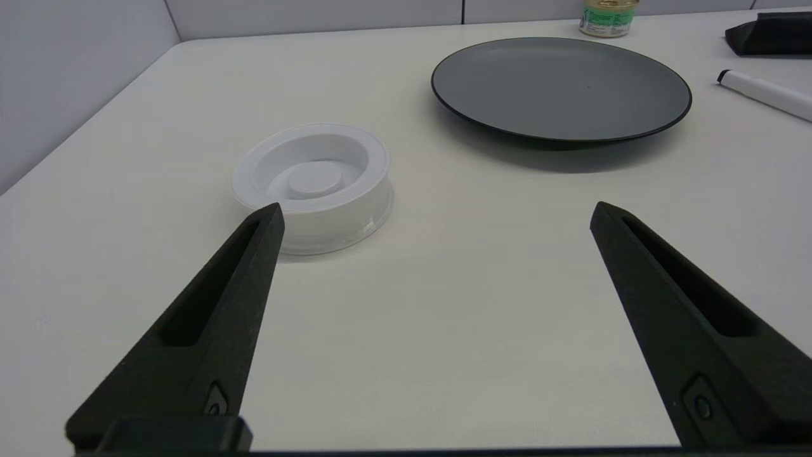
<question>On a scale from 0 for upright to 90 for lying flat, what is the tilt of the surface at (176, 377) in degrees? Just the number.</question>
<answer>80</answer>
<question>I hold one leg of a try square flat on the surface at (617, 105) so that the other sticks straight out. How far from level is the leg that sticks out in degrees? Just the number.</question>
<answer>85</answer>
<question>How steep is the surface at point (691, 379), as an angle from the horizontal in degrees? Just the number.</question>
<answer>88</answer>
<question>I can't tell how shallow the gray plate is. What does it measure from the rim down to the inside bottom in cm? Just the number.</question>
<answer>1.7</answer>
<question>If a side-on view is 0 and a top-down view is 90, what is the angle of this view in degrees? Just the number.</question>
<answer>42</answer>
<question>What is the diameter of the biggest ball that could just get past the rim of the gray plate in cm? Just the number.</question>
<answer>20.2</answer>
